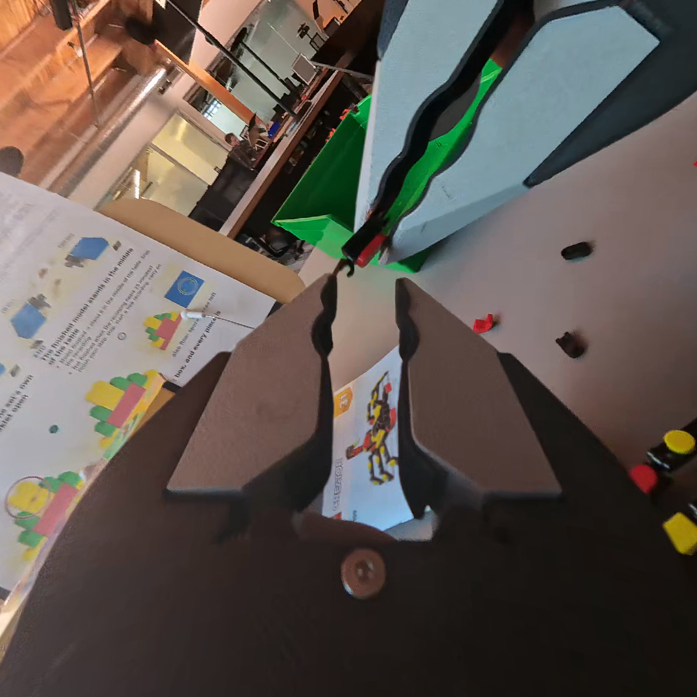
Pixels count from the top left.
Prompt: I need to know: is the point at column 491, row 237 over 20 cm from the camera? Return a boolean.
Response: True

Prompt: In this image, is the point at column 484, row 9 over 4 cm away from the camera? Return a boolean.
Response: True

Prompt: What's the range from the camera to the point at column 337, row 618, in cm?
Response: About 4.9 cm.

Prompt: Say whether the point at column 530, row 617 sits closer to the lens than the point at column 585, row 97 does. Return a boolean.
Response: True

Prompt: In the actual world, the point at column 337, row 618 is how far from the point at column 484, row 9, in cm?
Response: About 13.7 cm.

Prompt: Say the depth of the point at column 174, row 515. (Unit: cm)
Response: About 6.5 cm.

